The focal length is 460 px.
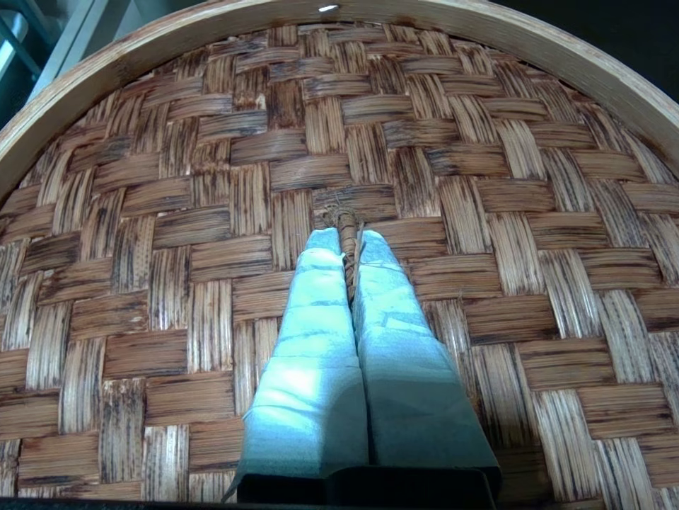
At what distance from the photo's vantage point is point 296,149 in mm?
164

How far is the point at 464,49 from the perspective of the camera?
185 millimetres

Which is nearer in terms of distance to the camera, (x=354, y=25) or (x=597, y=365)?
(x=597, y=365)

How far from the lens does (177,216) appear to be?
15.0cm

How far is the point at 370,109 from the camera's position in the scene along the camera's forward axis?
17.1 cm

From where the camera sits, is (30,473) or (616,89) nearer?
(30,473)

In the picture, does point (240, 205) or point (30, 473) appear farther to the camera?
point (240, 205)

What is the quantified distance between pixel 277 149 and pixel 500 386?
0.105 m

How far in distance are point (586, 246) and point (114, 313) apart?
147 millimetres

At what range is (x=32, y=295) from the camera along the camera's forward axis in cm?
13.8

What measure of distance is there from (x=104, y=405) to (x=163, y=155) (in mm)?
87

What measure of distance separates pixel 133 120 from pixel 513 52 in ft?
0.486

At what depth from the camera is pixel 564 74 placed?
0.176m

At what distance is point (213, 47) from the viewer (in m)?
0.191

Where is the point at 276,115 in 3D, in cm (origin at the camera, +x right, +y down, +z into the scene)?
(-2.4, -5.2, 17.1)

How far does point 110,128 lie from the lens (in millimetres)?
169

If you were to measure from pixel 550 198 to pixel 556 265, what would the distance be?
0.024 metres

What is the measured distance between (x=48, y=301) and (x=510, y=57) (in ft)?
0.610

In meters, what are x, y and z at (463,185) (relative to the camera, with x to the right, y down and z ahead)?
(0.041, -0.023, 0.158)

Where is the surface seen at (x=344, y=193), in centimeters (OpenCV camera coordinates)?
(0.1, -2.1, 15.6)

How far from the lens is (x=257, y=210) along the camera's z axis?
152 millimetres
